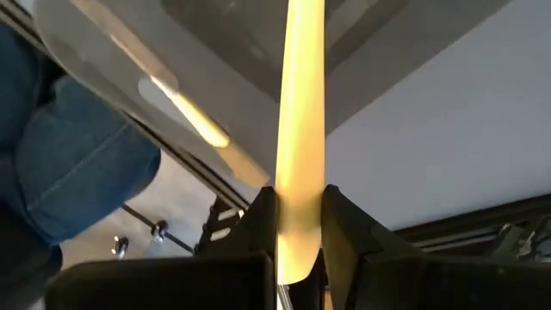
In the depth comparison of the spot at pixel (90, 178) and the pale yellow utensil @ (301, 103), the closer one is the pale yellow utensil @ (301, 103).
Of the spot at pixel (60, 64) and the spot at pixel (82, 222), the one in front from the camera's view is the spot at pixel (60, 64).
Relative to the camera, the spot at pixel (412, 213) sits at a depth of 29 cm.
The camera is separated from the spot at pixel (144, 205) by 120 cm.
Checking the spot at pixel (228, 62) against the spot at pixel (29, 202), the one with less depth is the spot at pixel (228, 62).
Measured point to point, the spot at pixel (228, 62) and the pale yellow utensil @ (301, 103) are 12 cm apart.
Taking depth into account, the spot at pixel (412, 213) and the spot at pixel (60, 64) are 34 cm apart.
